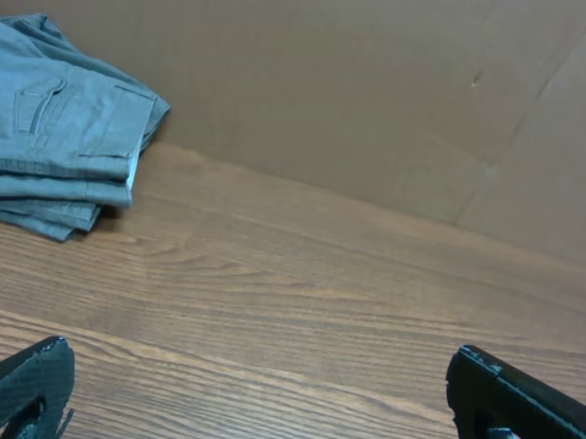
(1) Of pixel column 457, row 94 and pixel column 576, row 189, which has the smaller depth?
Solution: The nearer one is pixel column 457, row 94.
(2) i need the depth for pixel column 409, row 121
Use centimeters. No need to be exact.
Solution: I'd estimate 58 centimeters.
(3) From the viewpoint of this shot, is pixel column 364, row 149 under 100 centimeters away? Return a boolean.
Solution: True
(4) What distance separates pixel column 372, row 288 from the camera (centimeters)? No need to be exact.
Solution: 44 centimeters from the camera.
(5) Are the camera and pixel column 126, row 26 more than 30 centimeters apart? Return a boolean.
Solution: True
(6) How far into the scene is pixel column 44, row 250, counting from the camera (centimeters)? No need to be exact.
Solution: The depth is 32 centimeters.
